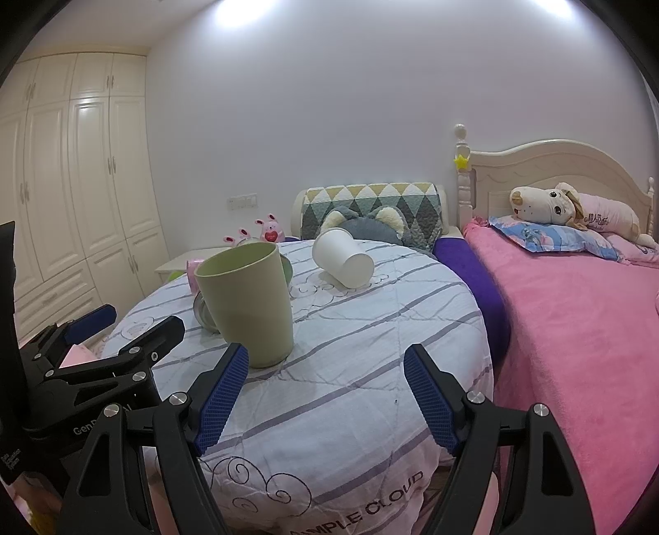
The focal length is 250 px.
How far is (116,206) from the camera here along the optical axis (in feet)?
4.459

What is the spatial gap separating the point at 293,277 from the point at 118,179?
1.928 m

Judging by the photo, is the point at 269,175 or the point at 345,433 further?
the point at 269,175

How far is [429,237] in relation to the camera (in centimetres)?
100.7

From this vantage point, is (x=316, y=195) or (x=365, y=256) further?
(x=316, y=195)

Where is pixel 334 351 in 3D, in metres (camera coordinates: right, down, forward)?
(0.009, 0.064, 0.228)

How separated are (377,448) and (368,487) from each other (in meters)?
0.029

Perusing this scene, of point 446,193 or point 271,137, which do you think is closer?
point 446,193

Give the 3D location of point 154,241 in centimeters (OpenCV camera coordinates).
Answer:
(-142.4, -34.0, 176.5)

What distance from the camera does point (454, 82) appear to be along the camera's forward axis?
0.823 m

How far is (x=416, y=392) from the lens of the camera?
3.87 inches

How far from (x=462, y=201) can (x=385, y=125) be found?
53.0 centimetres

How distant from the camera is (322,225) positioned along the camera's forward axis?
110.3 cm

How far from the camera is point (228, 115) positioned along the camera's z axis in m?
1.247

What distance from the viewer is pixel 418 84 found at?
2.937 ft

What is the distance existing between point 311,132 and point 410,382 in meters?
1.363

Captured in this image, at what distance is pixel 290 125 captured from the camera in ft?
3.903

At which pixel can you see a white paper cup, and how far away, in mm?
[343, 262], 326 mm

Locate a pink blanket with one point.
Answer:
[577,329]
